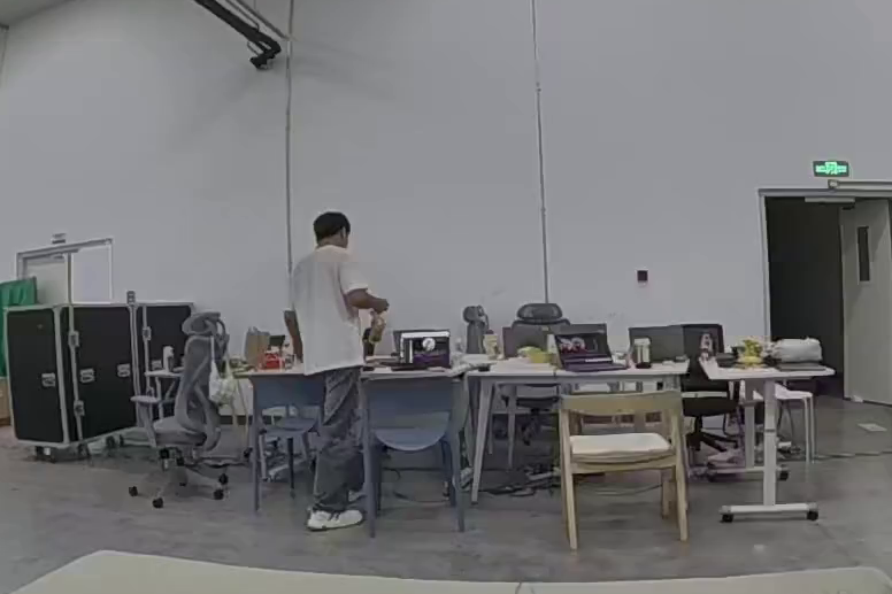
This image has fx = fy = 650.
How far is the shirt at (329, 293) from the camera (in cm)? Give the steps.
True size ≈ 68.1 cm
Edge pixels: (329, 245), (329, 370)
Size in the image = 370 − 245 = 125 px
Depth = focal length × true size ÷ size in the image = 650 × 68.1 ÷ 125 = 354.1 cm
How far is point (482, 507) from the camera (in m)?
3.597
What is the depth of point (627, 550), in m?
2.795
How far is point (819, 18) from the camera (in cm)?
562.4
